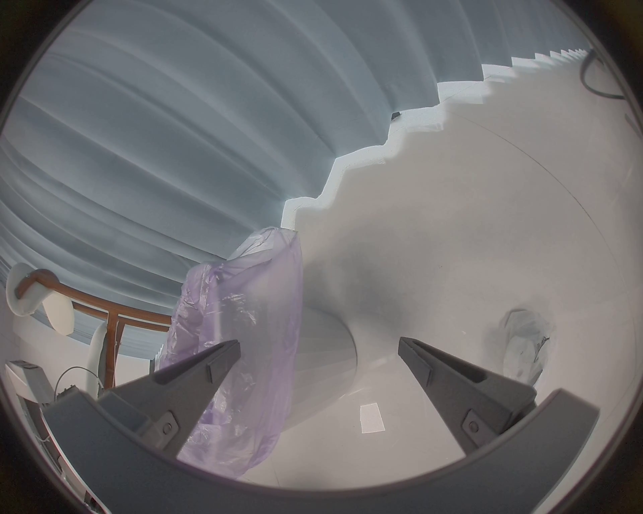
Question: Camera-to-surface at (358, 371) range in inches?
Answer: 10.0

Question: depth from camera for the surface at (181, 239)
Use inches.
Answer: 17.2

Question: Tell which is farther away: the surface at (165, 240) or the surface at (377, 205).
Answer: surface at (165, 240)

